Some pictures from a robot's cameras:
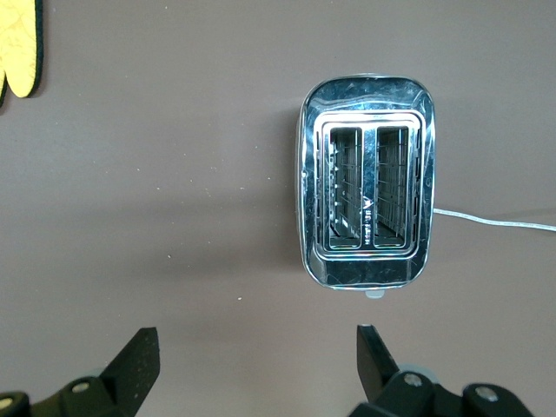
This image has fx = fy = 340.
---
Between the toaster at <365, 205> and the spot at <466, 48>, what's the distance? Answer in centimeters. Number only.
34.2
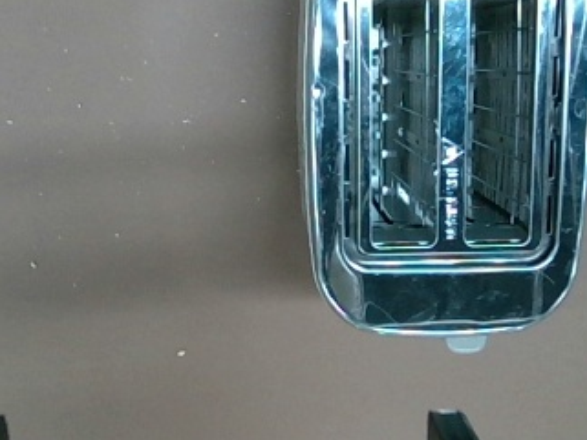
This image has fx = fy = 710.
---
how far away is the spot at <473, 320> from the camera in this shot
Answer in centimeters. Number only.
40.8
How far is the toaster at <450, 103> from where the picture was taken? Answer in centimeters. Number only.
38.1
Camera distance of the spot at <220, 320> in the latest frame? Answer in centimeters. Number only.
59.1
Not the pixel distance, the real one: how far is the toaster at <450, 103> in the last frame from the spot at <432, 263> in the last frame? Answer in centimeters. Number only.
8.9
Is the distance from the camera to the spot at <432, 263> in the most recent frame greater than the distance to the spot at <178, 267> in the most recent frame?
nope
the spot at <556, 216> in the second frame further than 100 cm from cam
nope
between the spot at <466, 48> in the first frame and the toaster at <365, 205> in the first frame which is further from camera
spot at <466, 48> in the first frame
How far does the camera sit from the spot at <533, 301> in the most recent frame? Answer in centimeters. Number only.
40.8
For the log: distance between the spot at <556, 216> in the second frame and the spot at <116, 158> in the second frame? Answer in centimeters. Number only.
33.2
